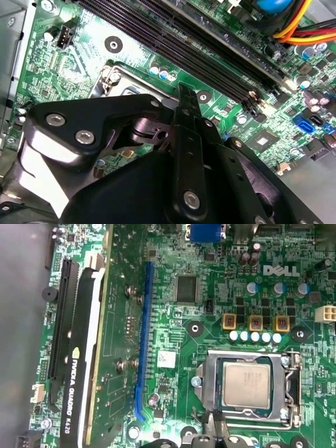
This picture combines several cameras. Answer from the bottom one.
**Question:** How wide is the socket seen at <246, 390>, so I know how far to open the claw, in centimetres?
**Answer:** Approx. 5.1 centimetres.

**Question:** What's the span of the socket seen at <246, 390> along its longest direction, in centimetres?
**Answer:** Approx. 7.4 centimetres.

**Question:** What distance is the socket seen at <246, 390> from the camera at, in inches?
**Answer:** Approx. 6.2 inches.

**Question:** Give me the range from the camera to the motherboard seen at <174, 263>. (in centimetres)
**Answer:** Approx. 17.7 centimetres.

